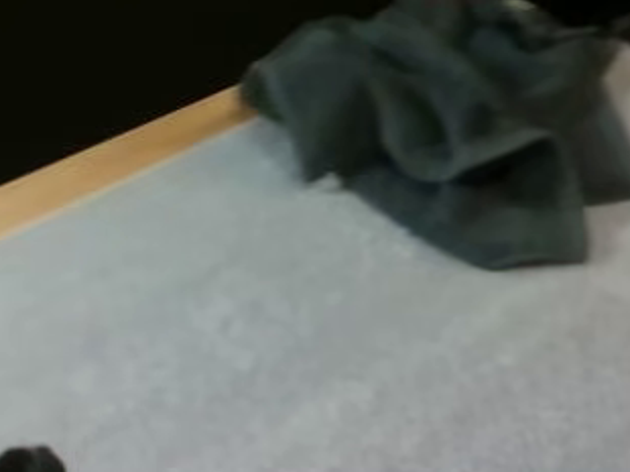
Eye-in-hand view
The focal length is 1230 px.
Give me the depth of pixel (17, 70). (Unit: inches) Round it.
50 inches
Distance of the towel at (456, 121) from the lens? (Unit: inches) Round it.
27 inches
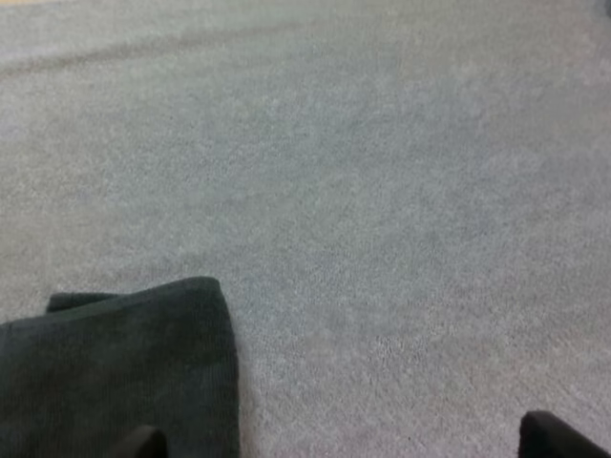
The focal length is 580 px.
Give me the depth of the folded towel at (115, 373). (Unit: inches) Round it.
11 inches
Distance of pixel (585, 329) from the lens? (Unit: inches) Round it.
12 inches
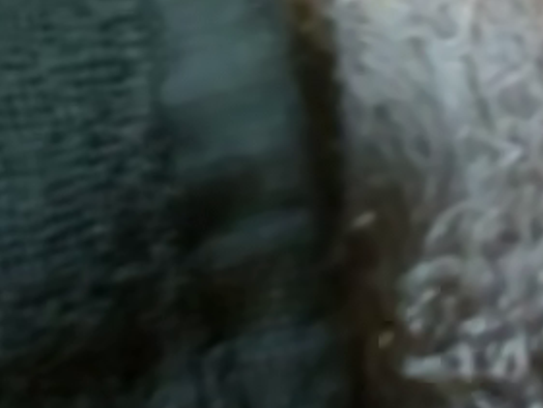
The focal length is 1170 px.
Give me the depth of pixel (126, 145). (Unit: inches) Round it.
5 inches
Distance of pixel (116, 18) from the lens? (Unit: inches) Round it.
5 inches
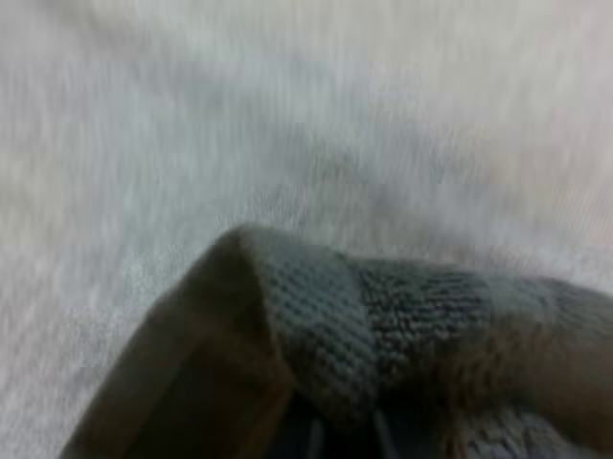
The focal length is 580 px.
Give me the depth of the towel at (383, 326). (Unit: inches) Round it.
4 inches
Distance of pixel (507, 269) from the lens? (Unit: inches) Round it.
10 inches
